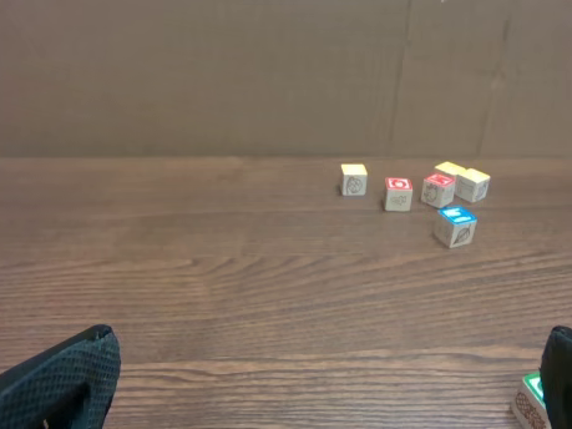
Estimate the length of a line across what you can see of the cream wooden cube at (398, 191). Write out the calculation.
Real size ≈ 3.7 cm
Edge pixels: (397, 210), (399, 178)
Size in pixels = sqrt((399 - 397)^2 + (210 - 178)^2) = 32 px
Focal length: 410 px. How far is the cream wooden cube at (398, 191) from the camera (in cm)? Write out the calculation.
Distance from the camera = focal length * real size / size in pixels = 410 * 3.7 / 32 = 47.4 cm
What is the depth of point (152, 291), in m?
0.350
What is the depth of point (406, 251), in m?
0.413
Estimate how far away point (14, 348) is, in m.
0.294
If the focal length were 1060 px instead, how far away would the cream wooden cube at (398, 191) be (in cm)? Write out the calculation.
Distance from the camera = focal length * real size / size in pixels = 1060 * 3.7 / 32 = 122.6 cm
